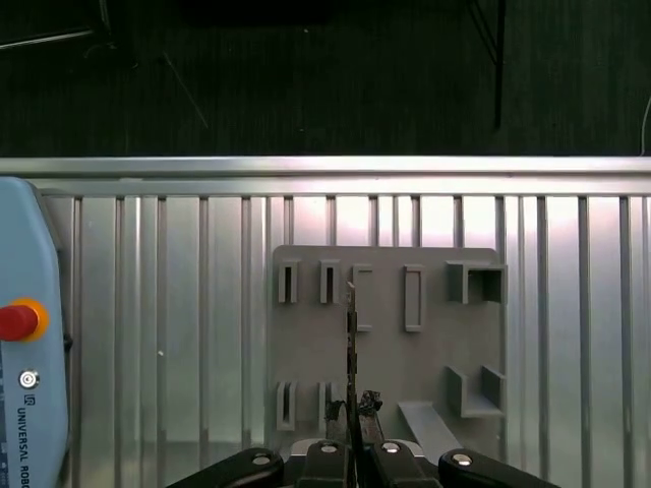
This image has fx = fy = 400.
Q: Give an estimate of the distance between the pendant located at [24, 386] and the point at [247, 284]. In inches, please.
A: 7.9
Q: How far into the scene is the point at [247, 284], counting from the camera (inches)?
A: 14.6
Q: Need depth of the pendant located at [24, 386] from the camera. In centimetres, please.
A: 33.3
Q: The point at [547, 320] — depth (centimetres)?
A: 37.1
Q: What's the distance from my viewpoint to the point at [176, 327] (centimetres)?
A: 37.1
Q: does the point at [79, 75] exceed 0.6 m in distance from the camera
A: Yes
